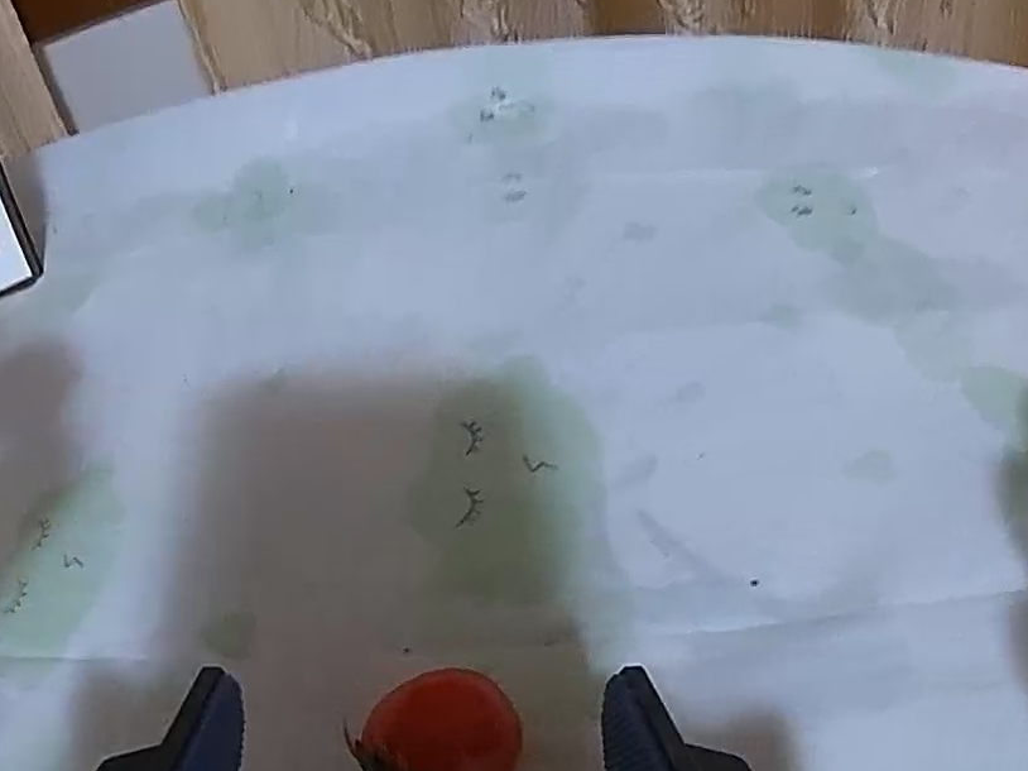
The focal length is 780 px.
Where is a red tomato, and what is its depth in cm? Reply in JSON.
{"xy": [440, 742], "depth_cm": 12.1}
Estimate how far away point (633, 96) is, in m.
0.300
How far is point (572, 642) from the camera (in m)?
0.148
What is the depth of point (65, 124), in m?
0.627
